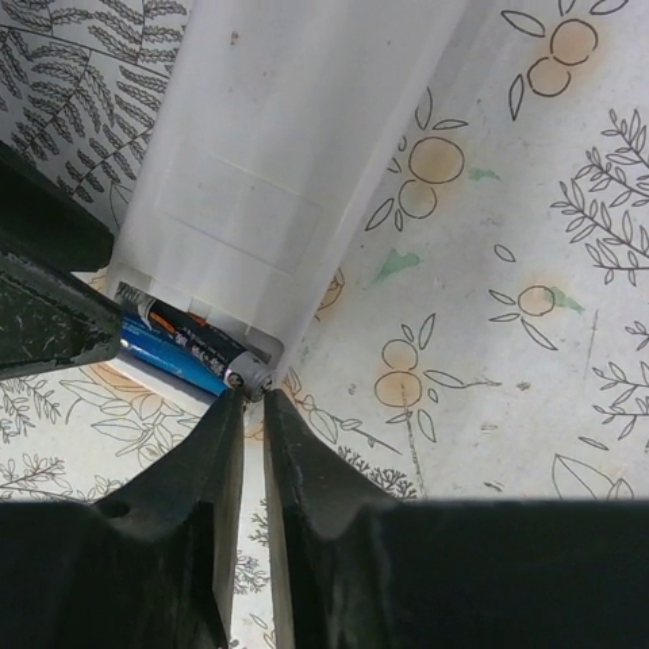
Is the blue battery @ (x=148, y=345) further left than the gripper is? Yes.
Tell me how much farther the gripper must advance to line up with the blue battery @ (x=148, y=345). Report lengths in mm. Looks like 18 millimetres.
